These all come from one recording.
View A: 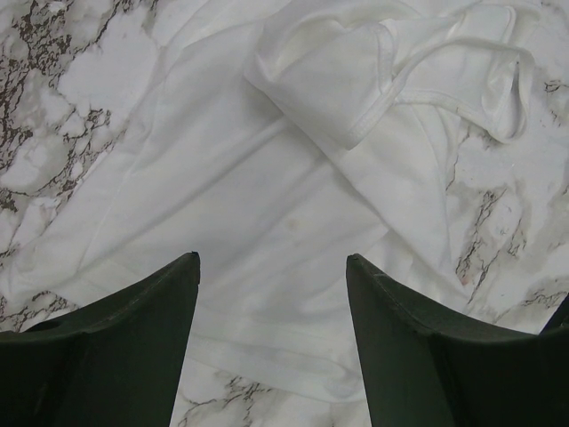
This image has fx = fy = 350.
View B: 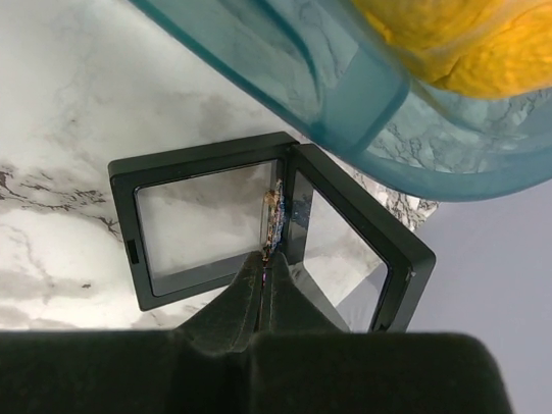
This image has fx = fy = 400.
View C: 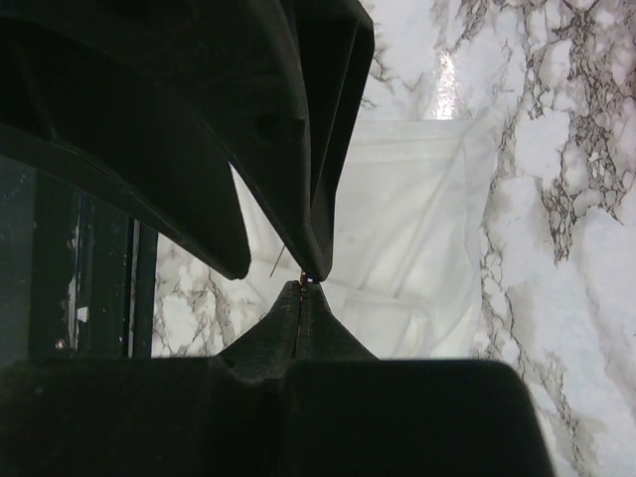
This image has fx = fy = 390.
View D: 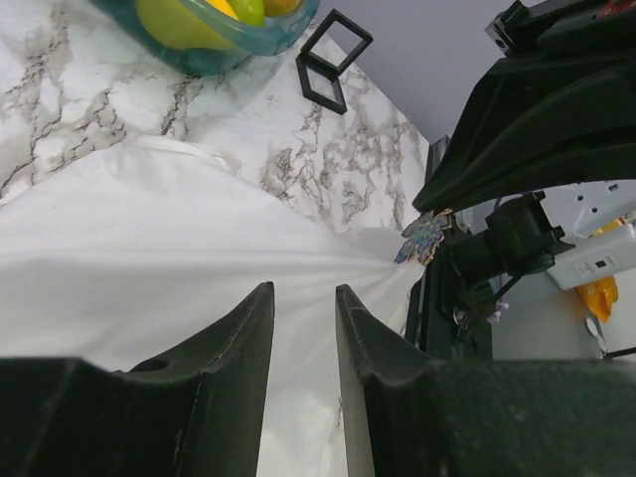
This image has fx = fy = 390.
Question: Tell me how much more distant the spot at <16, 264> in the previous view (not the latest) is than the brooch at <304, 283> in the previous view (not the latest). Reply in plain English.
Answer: Measured from the camera, the spot at <16, 264> in the previous view (not the latest) sits behind the brooch at <304, 283> in the previous view (not the latest) by 30.6 cm.

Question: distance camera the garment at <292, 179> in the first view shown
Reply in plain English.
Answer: The scene depth at the garment at <292, 179> in the first view shown is 21.7 cm.

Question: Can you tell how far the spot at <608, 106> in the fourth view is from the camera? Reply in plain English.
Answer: Seen from the camera, the spot at <608, 106> in the fourth view lies at a depth of 12.6 cm.

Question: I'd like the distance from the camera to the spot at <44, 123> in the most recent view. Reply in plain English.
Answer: Seen from the camera, the spot at <44, 123> in the most recent view lies at a depth of 25.9 cm.

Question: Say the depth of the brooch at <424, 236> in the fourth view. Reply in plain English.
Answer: Relative to the camera, the brooch at <424, 236> in the fourth view sits at a depth of 20.0 cm.

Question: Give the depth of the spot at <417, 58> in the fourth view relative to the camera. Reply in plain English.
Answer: The camera sees the spot at <417, 58> in the fourth view at a depth of 65.1 cm.

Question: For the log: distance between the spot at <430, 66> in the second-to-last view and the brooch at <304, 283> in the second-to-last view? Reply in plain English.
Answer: The straight-line distance between the spot at <430, 66> in the second-to-last view and the brooch at <304, 283> in the second-to-last view is 28.6 cm.

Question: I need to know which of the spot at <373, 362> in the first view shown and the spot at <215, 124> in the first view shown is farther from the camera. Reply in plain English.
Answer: Out of the spot at <373, 362> in the first view shown and the spot at <215, 124> in the first view shown, the one further from the camera is the spot at <215, 124> in the first view shown.

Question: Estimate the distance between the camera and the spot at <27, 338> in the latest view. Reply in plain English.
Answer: Along the camera's viewing axis, the spot at <27, 338> in the latest view is 20.0 cm out.

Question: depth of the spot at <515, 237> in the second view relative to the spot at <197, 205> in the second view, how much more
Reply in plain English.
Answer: The depth offset of the spot at <515, 237> in the second view relative to the spot at <197, 205> in the second view is 9.3 cm.

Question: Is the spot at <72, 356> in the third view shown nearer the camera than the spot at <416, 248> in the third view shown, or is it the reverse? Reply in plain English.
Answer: Of the spot at <72, 356> in the third view shown and the spot at <416, 248> in the third view shown, the camera is closer to the spot at <416, 248> in the third view shown.

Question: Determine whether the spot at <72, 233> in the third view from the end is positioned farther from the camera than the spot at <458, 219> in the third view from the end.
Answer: No.

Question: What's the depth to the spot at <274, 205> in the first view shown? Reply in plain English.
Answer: The image puts the spot at <274, 205> in the first view shown at a depth of 21.8 cm.

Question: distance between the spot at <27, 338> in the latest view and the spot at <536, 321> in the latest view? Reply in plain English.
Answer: The straight-line distance between the spot at <27, 338> in the latest view and the spot at <536, 321> in the latest view is 70.2 cm.

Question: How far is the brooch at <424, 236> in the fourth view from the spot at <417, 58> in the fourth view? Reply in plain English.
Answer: The actual distance between the brooch at <424, 236> in the fourth view and the spot at <417, 58> in the fourth view is close to 55.7 cm.

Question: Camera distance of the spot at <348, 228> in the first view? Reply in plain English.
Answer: The image puts the spot at <348, 228> in the first view at a depth of 23.0 cm.

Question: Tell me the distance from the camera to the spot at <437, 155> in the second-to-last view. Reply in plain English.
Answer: The spot at <437, 155> in the second-to-last view has a depth from the camera of 33.9 cm.

